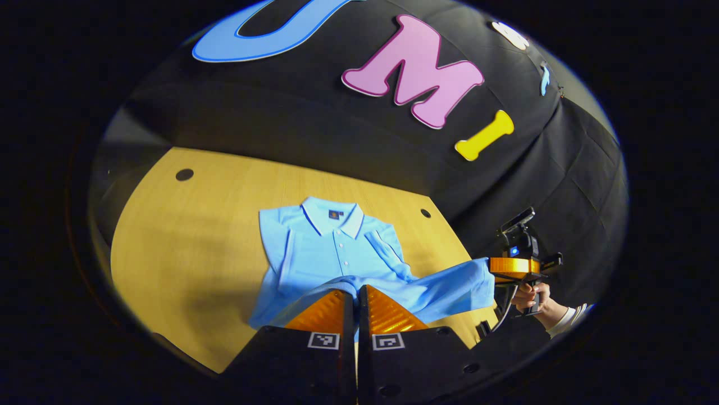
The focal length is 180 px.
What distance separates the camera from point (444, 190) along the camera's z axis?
0.778 metres

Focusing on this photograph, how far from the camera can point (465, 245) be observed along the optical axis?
81.1 centimetres

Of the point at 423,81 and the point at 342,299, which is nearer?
the point at 342,299

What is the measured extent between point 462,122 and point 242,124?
23.67 inches

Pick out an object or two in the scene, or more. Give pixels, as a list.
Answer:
- table [185, 242]

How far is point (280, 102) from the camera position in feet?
0.973

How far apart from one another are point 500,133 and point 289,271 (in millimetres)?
811

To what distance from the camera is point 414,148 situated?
1.670 ft

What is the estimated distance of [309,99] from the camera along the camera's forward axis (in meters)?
0.311

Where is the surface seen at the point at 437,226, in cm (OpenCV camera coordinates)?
(31.7, 9.6, 67.6)

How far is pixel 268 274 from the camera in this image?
0.258 metres

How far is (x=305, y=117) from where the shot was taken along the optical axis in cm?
35.2

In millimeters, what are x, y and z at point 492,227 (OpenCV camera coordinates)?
(652, 119, 703)

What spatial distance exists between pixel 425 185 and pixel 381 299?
0.680m

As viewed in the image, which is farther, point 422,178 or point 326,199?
point 422,178

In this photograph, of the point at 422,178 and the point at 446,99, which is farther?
the point at 422,178

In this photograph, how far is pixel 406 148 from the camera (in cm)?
50.7

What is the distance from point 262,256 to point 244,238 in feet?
0.193
